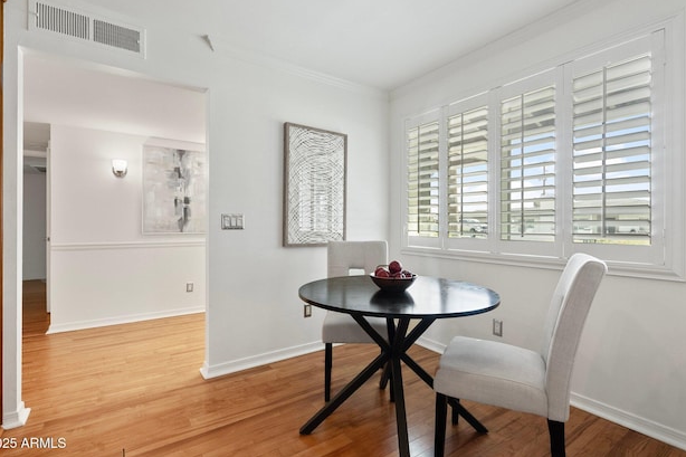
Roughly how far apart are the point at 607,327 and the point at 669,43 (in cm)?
158

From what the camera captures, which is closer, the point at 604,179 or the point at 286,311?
the point at 604,179

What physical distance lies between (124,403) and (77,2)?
250 cm

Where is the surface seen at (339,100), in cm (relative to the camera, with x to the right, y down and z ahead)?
(-4, -123, 327)

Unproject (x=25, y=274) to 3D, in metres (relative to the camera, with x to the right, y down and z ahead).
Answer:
(-6.54, 0.94, 7.06)

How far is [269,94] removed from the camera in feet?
9.37

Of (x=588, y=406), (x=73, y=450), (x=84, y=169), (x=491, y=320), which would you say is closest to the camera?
(x=73, y=450)

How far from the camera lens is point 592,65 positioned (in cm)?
206

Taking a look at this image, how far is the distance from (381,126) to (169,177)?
2870 mm

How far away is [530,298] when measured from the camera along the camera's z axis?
2402 millimetres

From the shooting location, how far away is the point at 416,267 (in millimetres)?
3305

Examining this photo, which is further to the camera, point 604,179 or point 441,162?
point 441,162

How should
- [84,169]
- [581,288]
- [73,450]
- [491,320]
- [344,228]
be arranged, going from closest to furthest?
1. [581,288]
2. [73,450]
3. [491,320]
4. [344,228]
5. [84,169]

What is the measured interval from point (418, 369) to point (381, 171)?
210 cm

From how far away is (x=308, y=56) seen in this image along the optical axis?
281 cm

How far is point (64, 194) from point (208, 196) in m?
2.47

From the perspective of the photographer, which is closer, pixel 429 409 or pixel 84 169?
pixel 429 409

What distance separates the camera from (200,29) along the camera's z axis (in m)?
2.41

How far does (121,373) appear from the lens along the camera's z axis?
8.70 feet

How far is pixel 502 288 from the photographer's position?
258 centimetres

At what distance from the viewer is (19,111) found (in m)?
1.98

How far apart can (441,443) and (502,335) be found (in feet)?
4.34

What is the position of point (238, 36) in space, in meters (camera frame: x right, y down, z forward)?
(-0.77, -1.41, 2.51)
